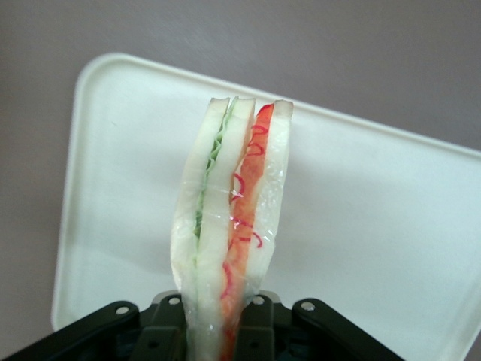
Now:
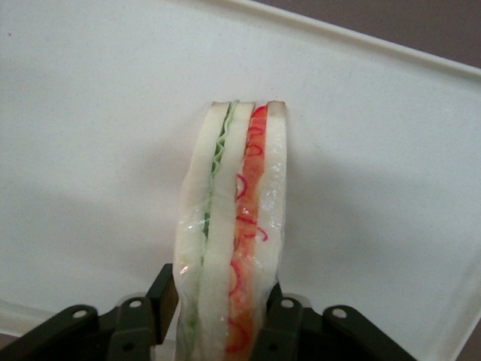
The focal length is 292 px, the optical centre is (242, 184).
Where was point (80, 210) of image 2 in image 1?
[158, 253]
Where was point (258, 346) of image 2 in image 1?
on the gripper
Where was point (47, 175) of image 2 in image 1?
[134, 226]
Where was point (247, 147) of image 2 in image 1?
moved
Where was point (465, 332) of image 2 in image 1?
[467, 344]
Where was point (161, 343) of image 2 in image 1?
on the gripper
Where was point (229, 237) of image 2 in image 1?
moved
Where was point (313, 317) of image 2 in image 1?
on the gripper
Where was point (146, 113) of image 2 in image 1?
hidden
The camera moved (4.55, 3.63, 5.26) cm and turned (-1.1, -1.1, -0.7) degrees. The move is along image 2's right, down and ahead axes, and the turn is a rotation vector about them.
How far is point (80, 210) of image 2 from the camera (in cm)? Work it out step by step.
Same point in image 1: (158, 253)
Lens distortion: small
Corrected for the turn = (158, 253) rotated by (1.1, 1.1, 0.7) degrees = (164, 246)
Disparity in x = 164 - 80 = 84 px
Pixels from centre = 164 - 242 = -78 px
Depth = (focal length × move right - pixels from centre × move ahead) / disparity = (292 × 4.55 - (-78) × 5.26) / 84 = (1328.6 - (-410.28)) / 84 = 1738.88 / 84 = 20.7 cm
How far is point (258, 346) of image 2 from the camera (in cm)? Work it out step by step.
Same point in image 1: it moves with the camera, so can't triangulate
Depth ≈ 8.5 cm
